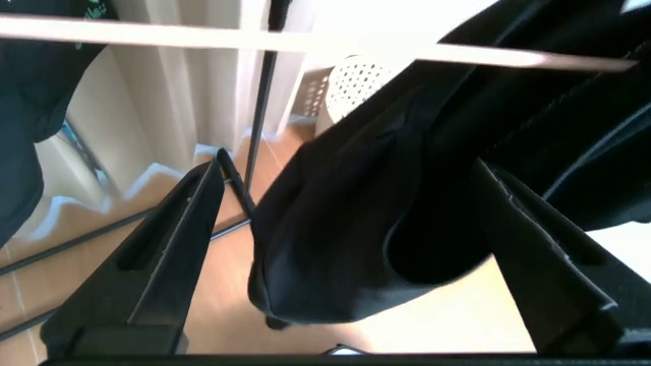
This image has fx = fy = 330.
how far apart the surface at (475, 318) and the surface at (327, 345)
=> 602 mm
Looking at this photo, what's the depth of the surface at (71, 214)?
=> 1052 mm
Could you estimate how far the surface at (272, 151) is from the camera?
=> 1348 mm
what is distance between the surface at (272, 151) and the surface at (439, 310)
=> 894 mm
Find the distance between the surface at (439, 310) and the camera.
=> 1238 mm
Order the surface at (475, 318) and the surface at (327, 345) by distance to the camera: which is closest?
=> The surface at (327, 345)
